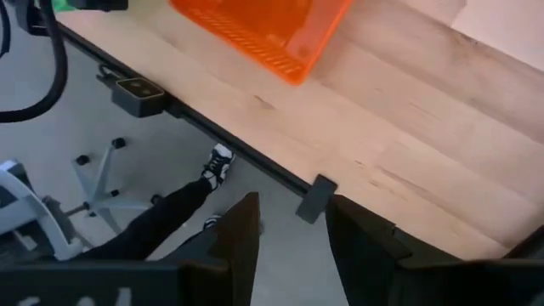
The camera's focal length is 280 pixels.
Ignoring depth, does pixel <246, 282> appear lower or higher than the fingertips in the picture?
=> lower
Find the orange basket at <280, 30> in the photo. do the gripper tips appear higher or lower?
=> lower
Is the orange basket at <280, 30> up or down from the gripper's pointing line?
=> up
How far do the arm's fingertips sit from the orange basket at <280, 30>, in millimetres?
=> 224 mm
